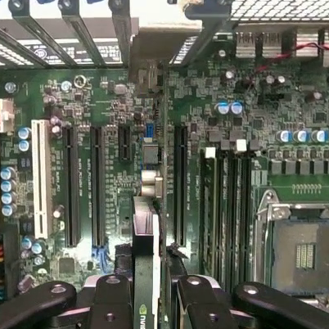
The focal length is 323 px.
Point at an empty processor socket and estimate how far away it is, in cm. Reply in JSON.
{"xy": [305, 250], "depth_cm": 24.5}
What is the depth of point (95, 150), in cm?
23.8
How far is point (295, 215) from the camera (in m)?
0.24
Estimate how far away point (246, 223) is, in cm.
24.1
